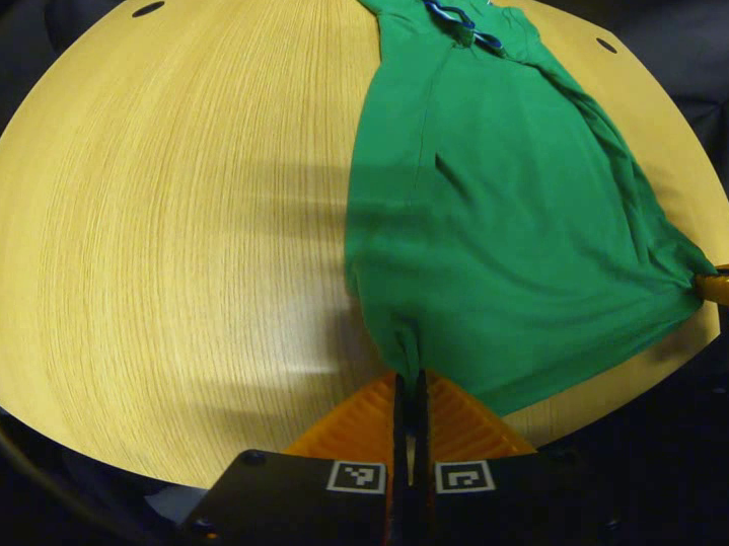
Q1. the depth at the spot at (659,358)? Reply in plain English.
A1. Along the camera's viewing axis, the spot at (659,358) is 179 mm out.

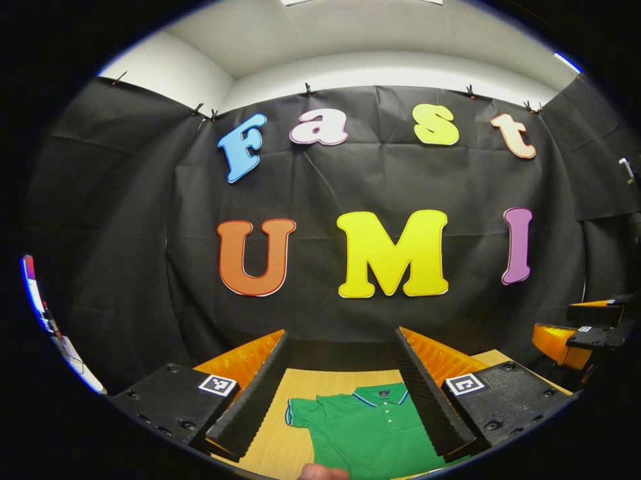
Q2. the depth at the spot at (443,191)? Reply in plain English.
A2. Along the camera's viewing axis, the spot at (443,191) is 595 mm out.

